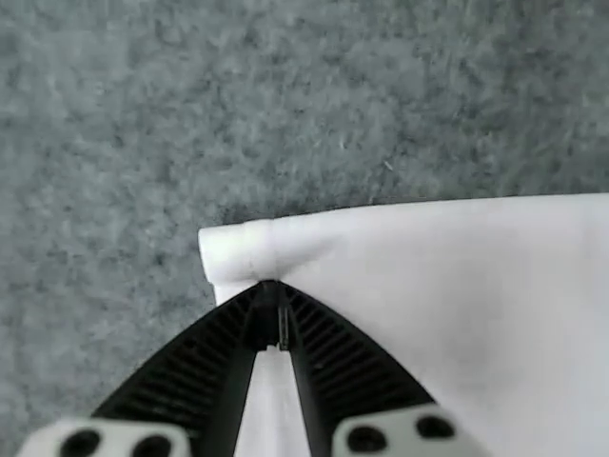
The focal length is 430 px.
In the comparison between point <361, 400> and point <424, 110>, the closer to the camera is point <361, 400>.
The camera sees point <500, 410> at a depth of 139 mm.
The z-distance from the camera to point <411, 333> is 136 mm.
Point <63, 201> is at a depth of 134 mm.
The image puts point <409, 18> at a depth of 125 mm.
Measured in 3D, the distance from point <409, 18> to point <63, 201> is 117 mm.
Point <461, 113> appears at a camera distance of 131 mm.
